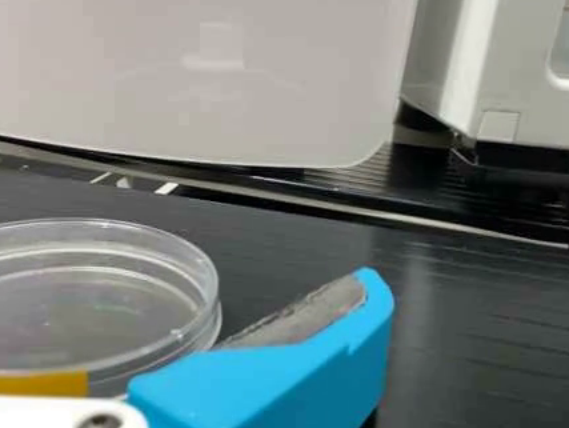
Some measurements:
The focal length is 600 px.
**Question:** Depth of the spot at (301, 86) from the viewer?
**Answer:** About 34.2 cm.

**Question:** Could you tell me how far apart the spot at (301, 86) and the spot at (68, 66) really are?
**Answer:** About 13.9 cm.

**Question:** Can you tell how far the spot at (468, 26) is from the camera?
**Answer:** About 32.9 cm.

**Question:** Say the depth of the spot at (240, 56).
**Answer:** About 34.0 cm.

**Question:** How far from the spot at (240, 56) is the spot at (199, 127)?
**Answer:** About 4.9 cm.

**Question:** How far are the spot at (217, 120) and the spot at (9, 87) from each other?
**Answer:** About 12.9 cm.

